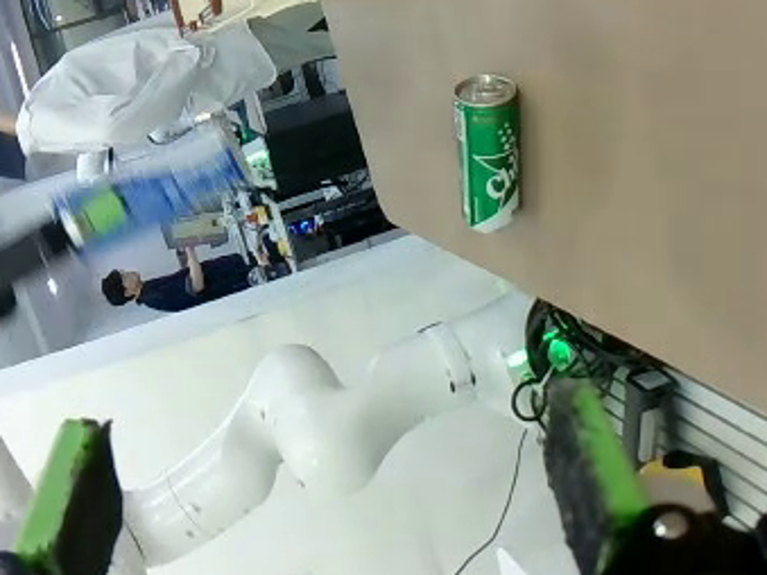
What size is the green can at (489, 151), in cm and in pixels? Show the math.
Real size ≈ 13.5 cm
Endpoints: (484, 75), (495, 228)
Apparent size = √((495 − 484)² + (228 − 75)²) = 153 px
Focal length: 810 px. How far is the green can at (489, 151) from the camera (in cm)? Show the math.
Depth = focal length × real size ÷ apparent size = 810 × 13.5 ÷ 153 = 71.5 cm
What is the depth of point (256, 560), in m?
1.253
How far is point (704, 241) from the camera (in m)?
0.477
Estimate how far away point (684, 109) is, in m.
0.458
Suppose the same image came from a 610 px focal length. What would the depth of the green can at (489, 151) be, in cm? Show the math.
Depth = focal length × real size ÷ apparent size = 610 × 13.5 ÷ 153 = 53.8 cm
